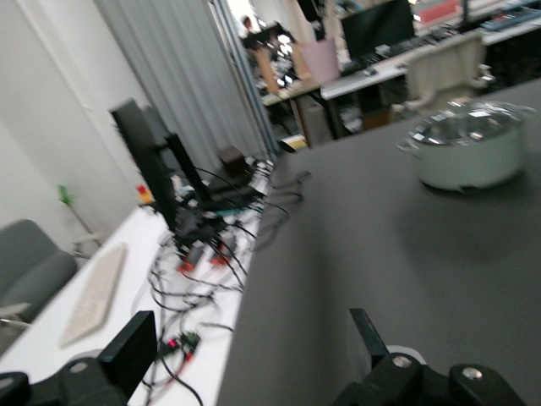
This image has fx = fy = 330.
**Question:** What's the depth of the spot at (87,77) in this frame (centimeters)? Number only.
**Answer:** 201.1

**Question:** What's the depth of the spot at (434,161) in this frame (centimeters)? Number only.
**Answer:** 77.7

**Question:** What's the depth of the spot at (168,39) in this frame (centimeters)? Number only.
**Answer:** 231.6

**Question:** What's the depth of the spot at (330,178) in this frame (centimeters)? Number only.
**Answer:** 111.5

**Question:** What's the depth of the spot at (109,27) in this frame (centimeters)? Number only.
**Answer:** 233.3

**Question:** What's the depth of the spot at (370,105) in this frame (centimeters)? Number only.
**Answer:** 316.1

